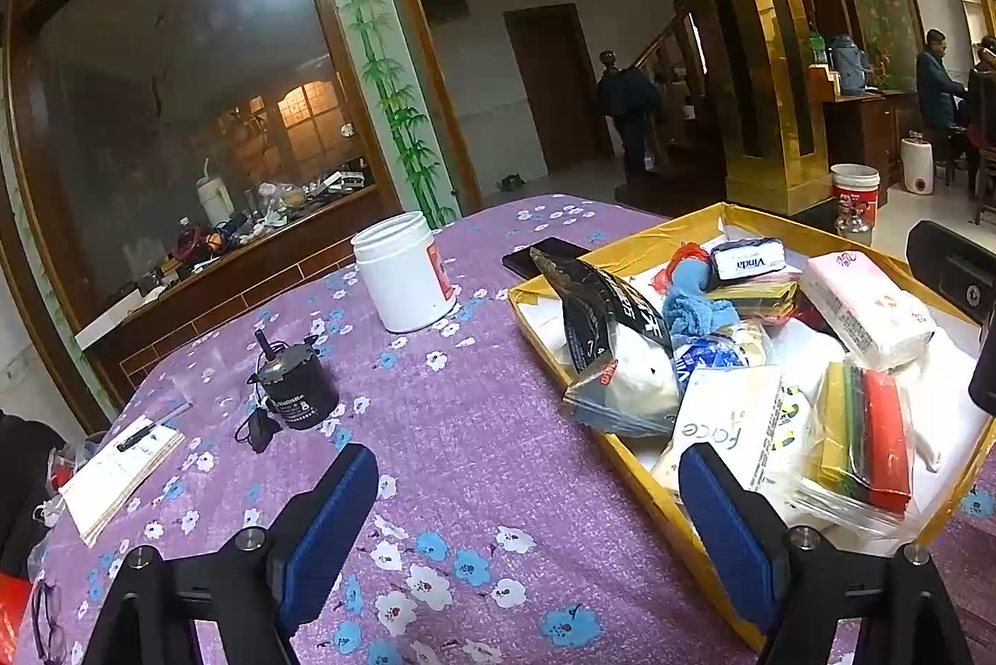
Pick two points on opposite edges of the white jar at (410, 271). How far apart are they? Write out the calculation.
Actual span ≈ 8.1 cm
Edge pixels: (366, 287), (440, 261)
Span in pixels = √((440 − 366)² + (287 − 261)²) = 78 px
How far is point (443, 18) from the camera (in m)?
3.706
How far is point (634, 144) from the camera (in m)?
3.124
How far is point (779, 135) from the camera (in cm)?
165.9
